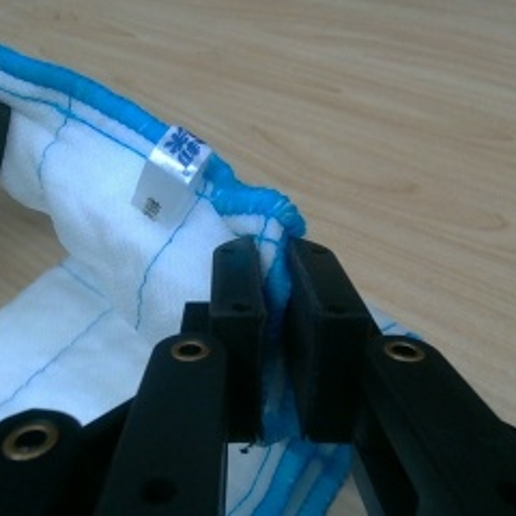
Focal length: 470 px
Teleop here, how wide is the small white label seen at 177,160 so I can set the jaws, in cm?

1.1 centimetres wide.

